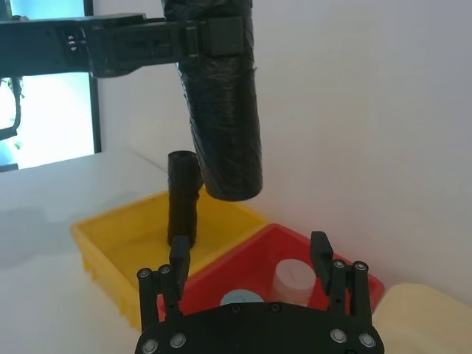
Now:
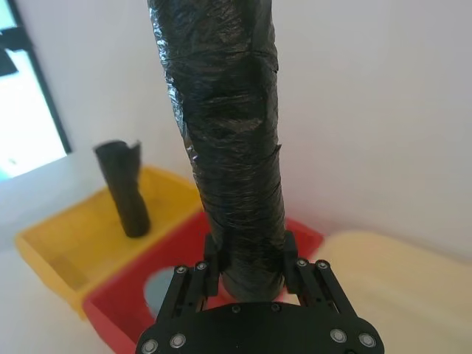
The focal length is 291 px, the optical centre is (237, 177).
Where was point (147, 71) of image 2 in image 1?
hidden
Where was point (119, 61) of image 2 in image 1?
hidden
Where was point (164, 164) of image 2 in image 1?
hidden
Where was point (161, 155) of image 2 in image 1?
hidden
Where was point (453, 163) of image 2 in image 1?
out of view
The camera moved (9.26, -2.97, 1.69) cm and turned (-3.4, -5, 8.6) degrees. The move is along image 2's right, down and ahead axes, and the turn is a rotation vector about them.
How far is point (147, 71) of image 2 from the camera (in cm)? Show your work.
Same point in image 1: hidden, so can't triangulate
Depth by eye ≈ 56.9 cm
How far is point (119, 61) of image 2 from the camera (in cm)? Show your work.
Same point in image 1: hidden, so can't triangulate
Depth by eye ≈ 60.7 cm
